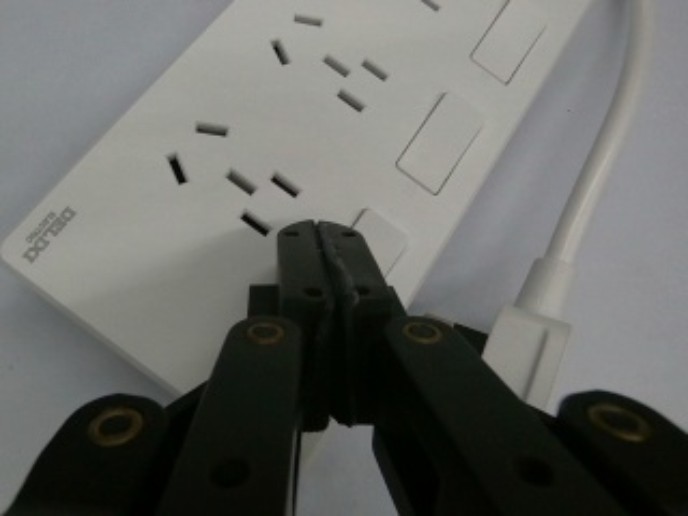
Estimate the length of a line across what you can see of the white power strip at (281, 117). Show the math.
True span ≈ 8.5 cm
Edge pixels: (199, 39), (433, 262)
Span in pixels = √((433 - 199)² + (262 - 39)²) = 323 px
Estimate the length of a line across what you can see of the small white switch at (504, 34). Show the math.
True span ≈ 1.4 cm
Edge pixels: (491, 26), (528, 51)
Span in pixels = √((528 - 491)² + (51 - 26)²) = 45 px
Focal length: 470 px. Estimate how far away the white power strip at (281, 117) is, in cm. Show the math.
Depth = focal length · true span / span in pixels = 470 · 8.5 / 323 = 12.4 cm
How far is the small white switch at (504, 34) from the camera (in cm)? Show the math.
Depth = focal length · true span / span in pixels = 470 · 1.4 / 45 = 14.6 cm
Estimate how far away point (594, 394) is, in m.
0.06
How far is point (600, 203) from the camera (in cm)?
16.1
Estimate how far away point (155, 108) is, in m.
0.12
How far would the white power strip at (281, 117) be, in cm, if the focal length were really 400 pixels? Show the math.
Depth = focal length · true span / span in pixels = 400 · 8.5 / 323 = 10.5 cm
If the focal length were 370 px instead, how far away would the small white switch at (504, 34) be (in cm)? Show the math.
Depth = focal length · true span / span in pixels = 370 · 1.4 / 45 = 11.5 cm
